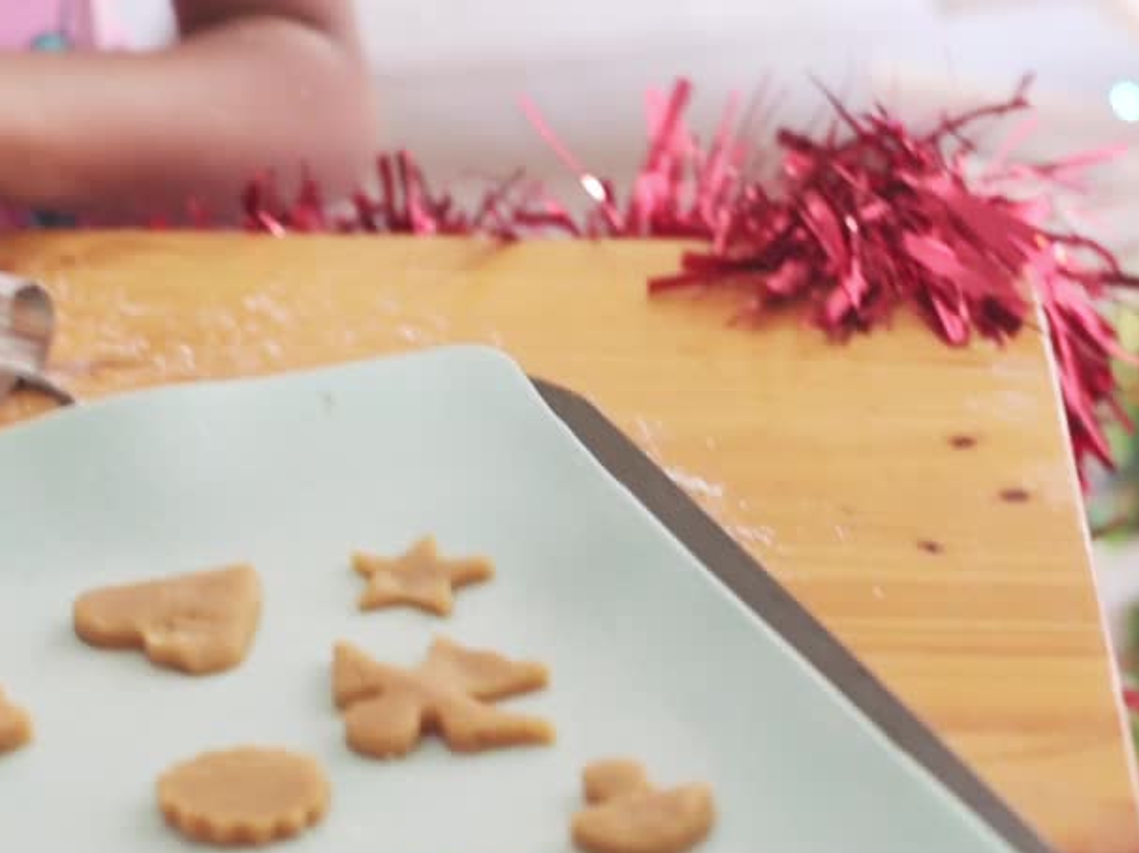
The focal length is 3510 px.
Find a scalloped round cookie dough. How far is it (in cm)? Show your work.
Position in the image: (245, 795)
Edge pixels: (160, 799), (331, 790)
Size in the image = √((331 − 160)² + (799 − 790)²) = 171 px
Physical size ≈ 4.6 cm
Distance = focal length × physical size ÷ size in the image = 3510 × 4.6 ÷ 171 = 94.4 cm
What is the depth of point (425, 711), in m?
0.97
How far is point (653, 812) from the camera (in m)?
0.93
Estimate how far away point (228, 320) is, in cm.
125.5
